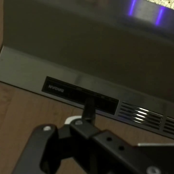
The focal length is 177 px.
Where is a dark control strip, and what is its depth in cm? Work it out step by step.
Location: (71, 91)
Endpoints: (44, 83), (116, 107)
Apparent span = √((116 - 44)² + (107 - 83)²) = 76 px
True span ≈ 14.5 cm
Distance = focal length × true span / apparent span = 177 × 14.5 / 76 = 33.8 cm
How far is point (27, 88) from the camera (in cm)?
33.4
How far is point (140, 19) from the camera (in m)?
0.222
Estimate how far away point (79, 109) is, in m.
0.338
